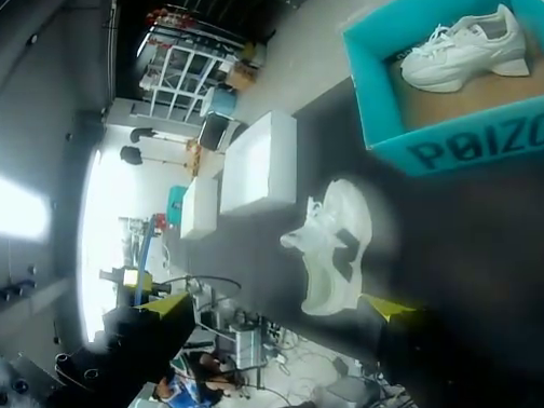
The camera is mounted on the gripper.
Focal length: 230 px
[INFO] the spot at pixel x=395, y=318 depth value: 0.069 m
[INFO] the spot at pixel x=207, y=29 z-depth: 2.547 m
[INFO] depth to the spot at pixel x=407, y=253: 0.361 m
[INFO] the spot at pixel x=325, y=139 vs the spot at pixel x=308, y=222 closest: the spot at pixel x=308, y=222
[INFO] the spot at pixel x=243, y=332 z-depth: 1.876 m
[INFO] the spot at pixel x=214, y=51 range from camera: 2.690 m
